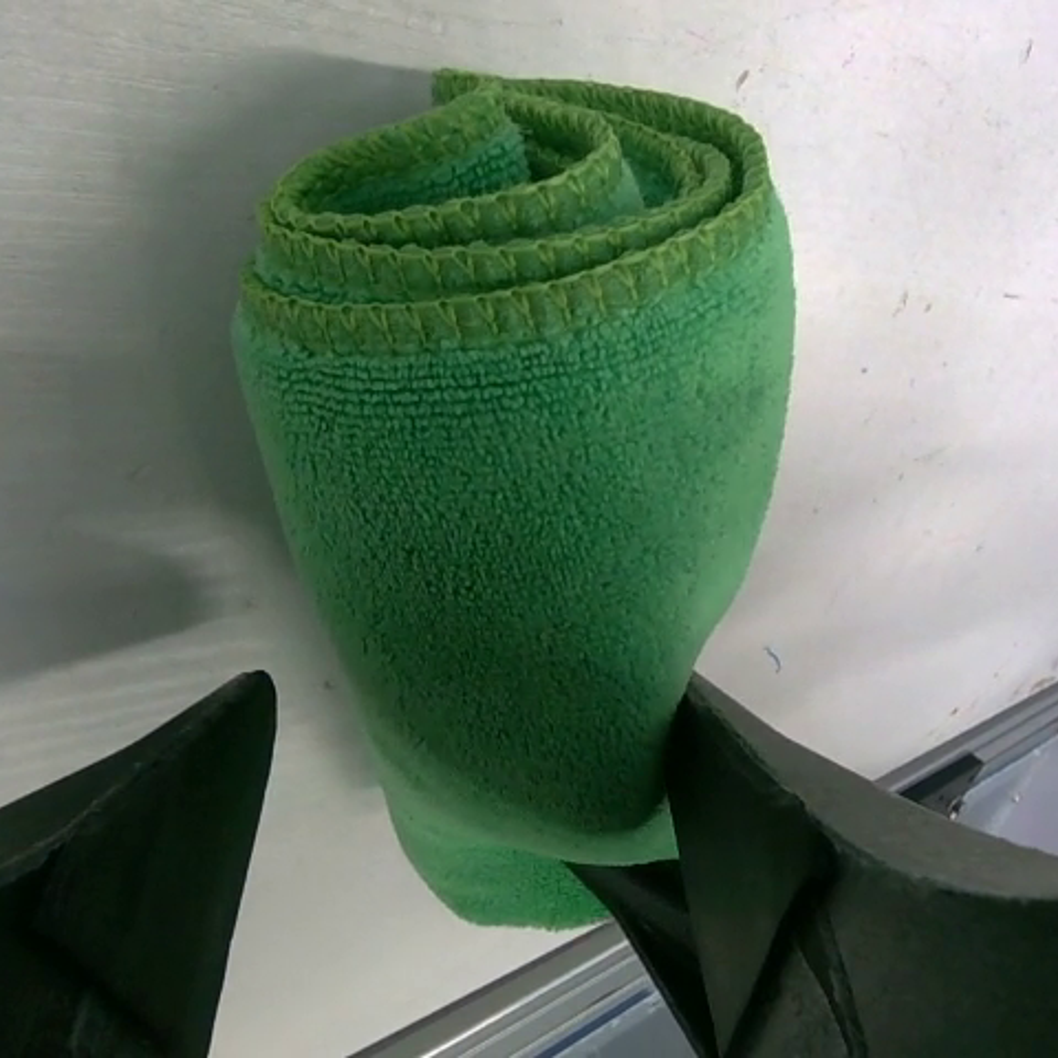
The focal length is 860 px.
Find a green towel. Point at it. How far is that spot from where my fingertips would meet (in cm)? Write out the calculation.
Where the fingertips would meet: at (469, 678), depth ≈ 14.8 cm
Green towel: at (514, 318), depth ≈ 8.0 cm
Ahead = object depth - fingertip depth = 8.0 - 14.8 = -6.8 cm
Right of the fingertips ≈ 0.8 cm
Down from the fingertips ≈ -4.5 cm
Distance = √(ahead² + right² + down²) = √((-6.8)² + 0.8² + (-4.5)²) = 8.2 cm
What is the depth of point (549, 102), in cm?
9.7
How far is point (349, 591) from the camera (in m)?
0.100
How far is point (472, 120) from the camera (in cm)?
9.3
